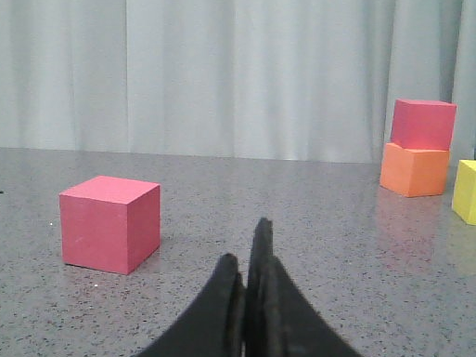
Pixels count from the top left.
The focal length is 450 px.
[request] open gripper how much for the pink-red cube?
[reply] About 0.081m
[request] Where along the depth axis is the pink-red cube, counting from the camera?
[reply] About 0.358m
